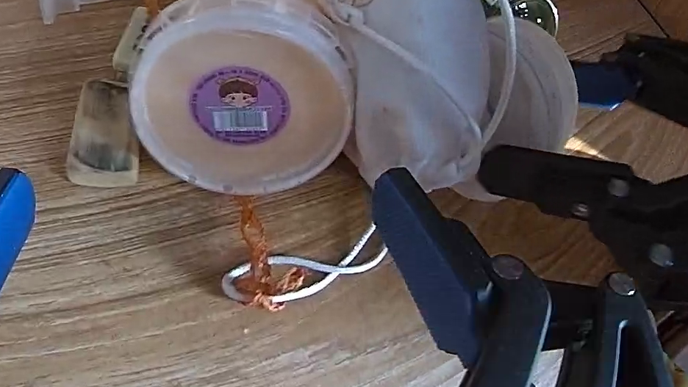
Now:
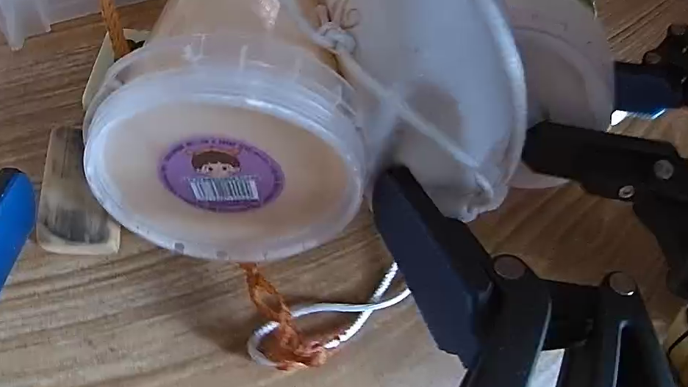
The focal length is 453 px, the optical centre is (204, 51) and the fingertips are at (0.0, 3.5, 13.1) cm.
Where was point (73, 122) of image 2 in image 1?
[103, 78]
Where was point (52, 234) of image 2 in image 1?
[82, 163]
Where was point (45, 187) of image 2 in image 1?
[76, 127]
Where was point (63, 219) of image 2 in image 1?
[93, 151]
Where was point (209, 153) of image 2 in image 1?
[235, 82]
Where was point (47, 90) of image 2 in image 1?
[78, 56]
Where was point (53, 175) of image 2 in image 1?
[84, 117]
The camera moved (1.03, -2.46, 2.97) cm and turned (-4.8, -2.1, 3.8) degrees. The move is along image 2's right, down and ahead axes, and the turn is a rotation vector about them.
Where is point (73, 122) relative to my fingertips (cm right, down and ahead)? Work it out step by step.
In image 1: (103, 78)
Lens distortion: small
With the camera's turn undone = (103, 78) rotated by (4.8, 2.1, -3.8) degrees = (121, 46)
Disparity in y = 46 - 122 = -76 px
Pixels from centre = 46 - 51 = -5 px
Depth = (focal length × move down - pixels from centre × move ahead) / disparity = (453 × (-2.46) - (-5) × 2.97) / (-76) = (-1114.38 - (-14.85)) / (-76) = -1099.53 / (-76) = 14.5 cm
Right of the camera ≈ -4.4 cm
Down from the camera ≈ 2.4 cm
Offset = (right, down, depth) - fingertips = (-4.4, 2.4, 14.5) - (0.0, 3.5, 13.1) = (-4.4, -1.1, 1.4) cm
Between the fingers? no
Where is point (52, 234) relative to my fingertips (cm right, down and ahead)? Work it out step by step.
In image 1: (82, 163)
Lens distortion: too large to triangulate
Estimated depth ≈ 11.5 cm
Right of the camera ≈ -4.3 cm
Down from the camera ≈ 5.2 cm
Offset = (right, down, depth) - fingertips = (-4.3, 5.2, 11.5) - (0.0, 3.5, 13.1) = (-4.3, 1.7, -1.6) cm
Between the fingers? maybe
